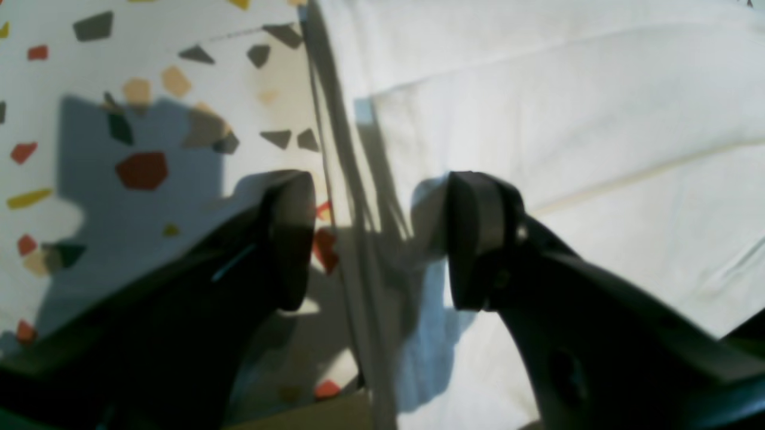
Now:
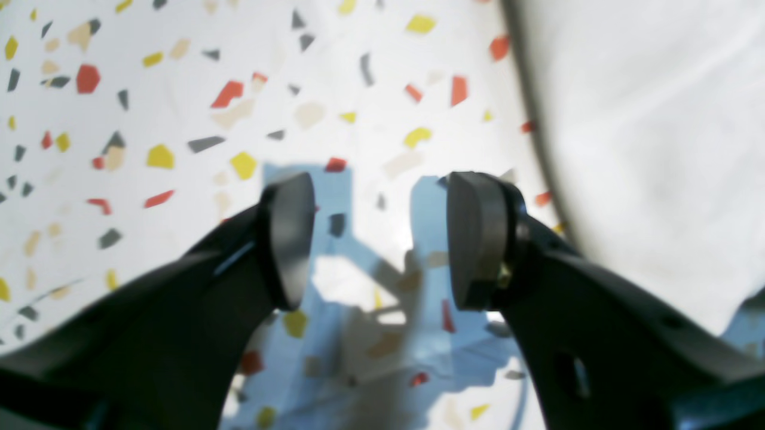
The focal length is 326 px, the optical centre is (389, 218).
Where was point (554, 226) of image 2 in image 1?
[738, 113]
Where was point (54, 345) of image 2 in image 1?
on the gripper
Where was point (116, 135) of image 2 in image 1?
out of view
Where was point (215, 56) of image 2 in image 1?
out of view
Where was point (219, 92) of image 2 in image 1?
out of view
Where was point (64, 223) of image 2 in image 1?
out of view
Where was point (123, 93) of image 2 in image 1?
out of view
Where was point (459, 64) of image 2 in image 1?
out of view
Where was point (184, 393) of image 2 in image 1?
on the gripper
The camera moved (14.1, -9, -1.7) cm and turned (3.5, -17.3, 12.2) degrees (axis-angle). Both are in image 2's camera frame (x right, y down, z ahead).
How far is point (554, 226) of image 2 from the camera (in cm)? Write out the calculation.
Match in image 1: (738, 113)
Lens distortion: too large to triangulate
Depth by eye ≈ 12.5 cm
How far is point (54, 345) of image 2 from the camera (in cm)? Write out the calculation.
Match in image 1: it moves with the camera, so can't triangulate
Depth by eye ≈ 4.7 cm
